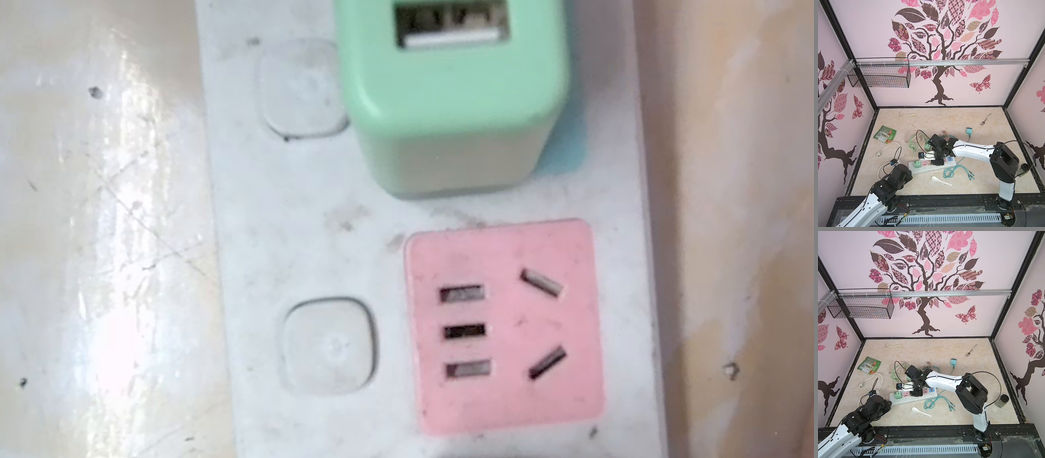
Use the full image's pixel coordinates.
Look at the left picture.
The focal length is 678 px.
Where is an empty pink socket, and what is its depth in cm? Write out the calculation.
Pixel: (503, 326)
Opposite edges: (413, 336), (599, 320)
Apparent span = √((599 − 413)² + (336 − 320)²) = 187 px
Actual span ≈ 3.3 cm
Distance = focal length × actual span / apparent span = 678 × 3.3 / 187 = 12.0 cm
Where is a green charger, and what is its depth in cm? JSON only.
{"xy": [442, 18], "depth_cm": 7.6}
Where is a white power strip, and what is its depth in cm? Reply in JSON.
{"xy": [241, 205], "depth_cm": 11.7}
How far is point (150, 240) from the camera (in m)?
0.145
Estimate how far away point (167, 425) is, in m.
0.145
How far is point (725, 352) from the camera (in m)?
0.156
